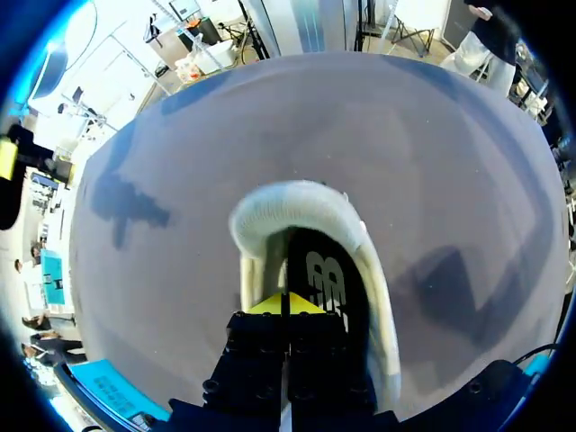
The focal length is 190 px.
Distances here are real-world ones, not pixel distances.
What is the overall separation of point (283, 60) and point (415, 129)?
22.9cm

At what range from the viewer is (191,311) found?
183 mm

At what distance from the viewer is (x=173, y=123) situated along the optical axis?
9.97 inches

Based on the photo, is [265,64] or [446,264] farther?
[265,64]

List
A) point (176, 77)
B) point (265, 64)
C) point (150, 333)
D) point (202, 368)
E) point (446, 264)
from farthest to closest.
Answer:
point (176, 77) > point (265, 64) > point (150, 333) > point (202, 368) > point (446, 264)

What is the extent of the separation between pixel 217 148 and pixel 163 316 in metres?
0.23

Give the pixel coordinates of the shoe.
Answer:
(288,193)

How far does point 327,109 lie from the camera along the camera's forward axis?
0.19m

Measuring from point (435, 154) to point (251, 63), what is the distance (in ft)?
1.04

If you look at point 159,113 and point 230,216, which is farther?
point 159,113

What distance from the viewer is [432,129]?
0.16 metres

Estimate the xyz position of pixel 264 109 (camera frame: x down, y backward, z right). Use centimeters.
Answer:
(-14.2, -21.3, -2.9)

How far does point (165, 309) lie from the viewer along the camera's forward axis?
19.1 cm

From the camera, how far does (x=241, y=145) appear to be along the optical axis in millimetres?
207

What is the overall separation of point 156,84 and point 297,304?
327.7 cm

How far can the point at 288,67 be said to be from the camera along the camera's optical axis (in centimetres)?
22.4

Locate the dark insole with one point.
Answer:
[328, 283]

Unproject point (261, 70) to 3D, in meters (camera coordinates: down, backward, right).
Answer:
(-0.241, -0.235, -0.040)

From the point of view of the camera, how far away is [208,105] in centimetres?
24.1
